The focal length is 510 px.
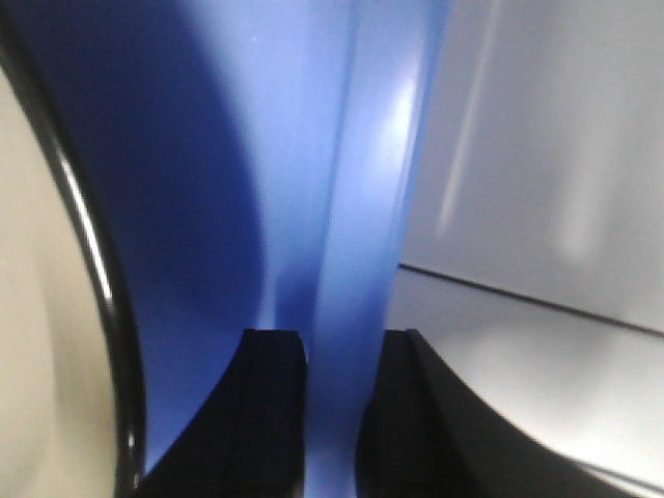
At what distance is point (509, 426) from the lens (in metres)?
0.08

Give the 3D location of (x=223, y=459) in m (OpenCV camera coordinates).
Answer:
(-0.014, 0.029, 0.067)

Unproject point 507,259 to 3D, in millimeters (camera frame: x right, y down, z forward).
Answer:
(49, 8, 142)

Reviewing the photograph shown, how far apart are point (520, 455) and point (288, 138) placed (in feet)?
0.24

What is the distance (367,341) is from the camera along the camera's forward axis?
89 mm

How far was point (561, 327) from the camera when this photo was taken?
139 millimetres

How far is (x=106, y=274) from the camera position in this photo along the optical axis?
0.07 m

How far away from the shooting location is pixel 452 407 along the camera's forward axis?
0.261 feet

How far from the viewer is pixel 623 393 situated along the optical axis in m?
0.14

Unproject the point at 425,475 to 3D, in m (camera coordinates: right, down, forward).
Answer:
(0.013, 0.033, 0.071)

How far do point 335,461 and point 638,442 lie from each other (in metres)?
0.09

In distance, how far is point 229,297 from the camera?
0.13 m

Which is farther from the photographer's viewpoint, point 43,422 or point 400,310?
point 400,310

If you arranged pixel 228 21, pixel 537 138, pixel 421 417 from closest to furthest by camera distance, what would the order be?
pixel 421 417, pixel 228 21, pixel 537 138

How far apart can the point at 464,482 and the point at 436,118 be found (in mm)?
99

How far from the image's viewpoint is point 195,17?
0.11 metres

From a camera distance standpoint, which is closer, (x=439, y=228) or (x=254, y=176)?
(x=254, y=176)

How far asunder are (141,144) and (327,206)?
42 millimetres

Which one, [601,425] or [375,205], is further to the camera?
[601,425]

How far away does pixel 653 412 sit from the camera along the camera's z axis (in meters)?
0.13

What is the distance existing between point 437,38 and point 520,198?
0.180 ft

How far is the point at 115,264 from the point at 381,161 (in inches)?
1.78

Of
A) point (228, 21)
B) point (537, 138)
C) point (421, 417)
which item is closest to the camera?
point (421, 417)
